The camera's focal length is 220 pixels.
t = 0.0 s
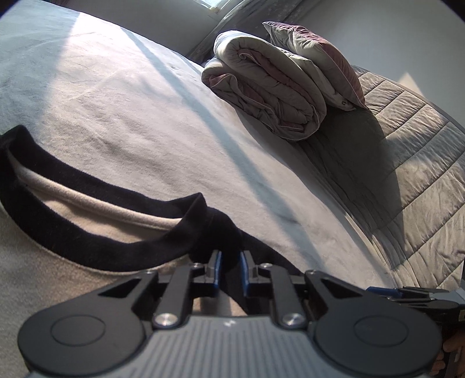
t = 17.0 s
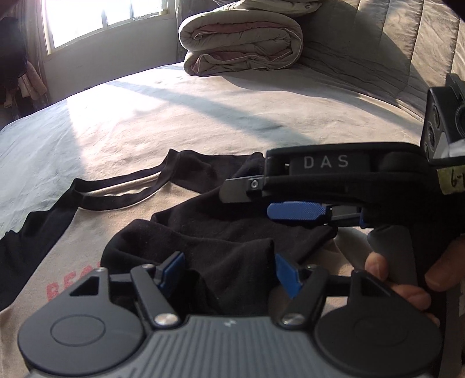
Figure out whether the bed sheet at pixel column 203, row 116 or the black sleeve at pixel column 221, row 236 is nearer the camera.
the black sleeve
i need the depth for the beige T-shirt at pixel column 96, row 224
8.4 inches
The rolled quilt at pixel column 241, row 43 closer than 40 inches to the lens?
yes
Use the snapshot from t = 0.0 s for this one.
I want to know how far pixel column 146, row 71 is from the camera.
15.0 inches
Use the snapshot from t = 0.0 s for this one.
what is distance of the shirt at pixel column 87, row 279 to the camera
3.4 inches
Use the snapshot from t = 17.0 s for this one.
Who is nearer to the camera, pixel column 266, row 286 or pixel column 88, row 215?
pixel column 266, row 286
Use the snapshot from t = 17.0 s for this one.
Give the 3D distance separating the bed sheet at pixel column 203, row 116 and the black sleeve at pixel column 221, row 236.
11.5 inches
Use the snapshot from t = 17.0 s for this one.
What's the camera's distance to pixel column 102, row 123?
17.8 inches
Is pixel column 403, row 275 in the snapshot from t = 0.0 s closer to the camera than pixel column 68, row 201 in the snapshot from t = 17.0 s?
no
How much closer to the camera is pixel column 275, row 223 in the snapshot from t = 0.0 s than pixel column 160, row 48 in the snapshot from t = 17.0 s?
56.2 inches
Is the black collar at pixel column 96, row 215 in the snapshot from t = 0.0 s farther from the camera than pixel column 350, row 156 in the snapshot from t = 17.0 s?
yes
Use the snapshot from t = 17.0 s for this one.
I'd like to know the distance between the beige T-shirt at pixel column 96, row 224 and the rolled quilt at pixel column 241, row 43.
32.0 inches
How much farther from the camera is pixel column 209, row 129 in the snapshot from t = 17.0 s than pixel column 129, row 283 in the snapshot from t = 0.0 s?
10.8 inches
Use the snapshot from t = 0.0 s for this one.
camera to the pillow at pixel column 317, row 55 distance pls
24.3 inches
